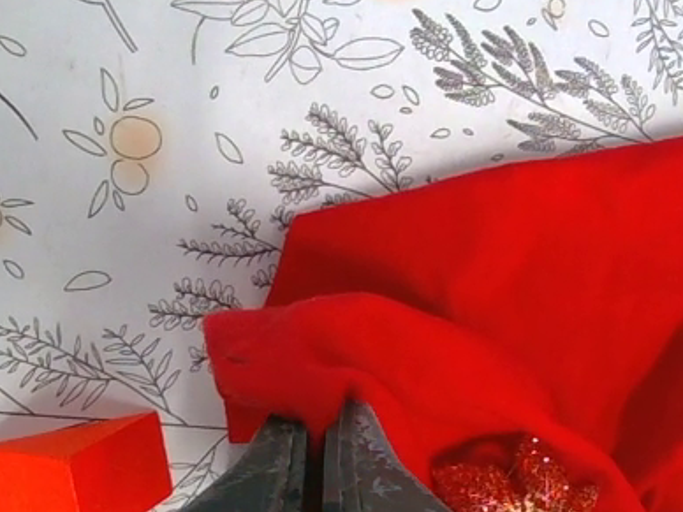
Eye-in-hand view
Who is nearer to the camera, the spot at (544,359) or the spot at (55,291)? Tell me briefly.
Going with the spot at (55,291).

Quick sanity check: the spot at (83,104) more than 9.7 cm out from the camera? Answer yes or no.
yes

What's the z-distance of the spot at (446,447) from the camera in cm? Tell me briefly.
That's 21 cm.

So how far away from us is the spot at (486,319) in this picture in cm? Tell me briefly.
Maybe 22 cm.

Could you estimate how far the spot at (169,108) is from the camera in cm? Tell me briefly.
Roughly 20 cm from the viewpoint.

